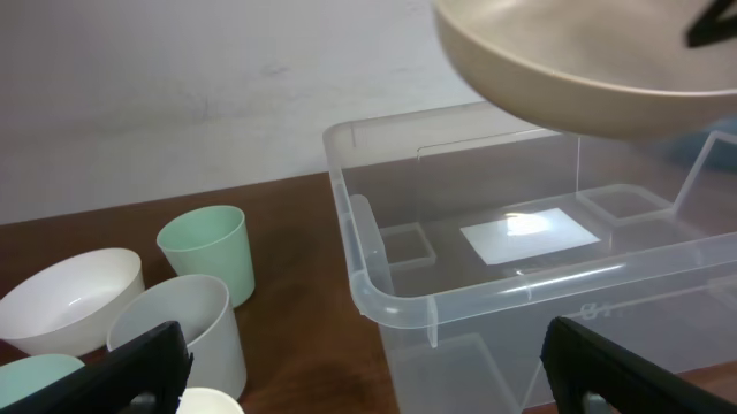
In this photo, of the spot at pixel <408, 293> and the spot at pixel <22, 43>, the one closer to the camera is the spot at pixel <408, 293>.
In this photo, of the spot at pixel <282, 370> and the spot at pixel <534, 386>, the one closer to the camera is the spot at pixel <534, 386>.
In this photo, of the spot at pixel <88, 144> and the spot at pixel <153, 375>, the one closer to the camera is the spot at pixel <153, 375>.
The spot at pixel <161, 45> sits 0.51 metres from the camera.
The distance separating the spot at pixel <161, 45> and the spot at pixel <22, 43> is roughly 0.17 metres.
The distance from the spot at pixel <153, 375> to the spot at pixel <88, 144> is 0.61 metres.
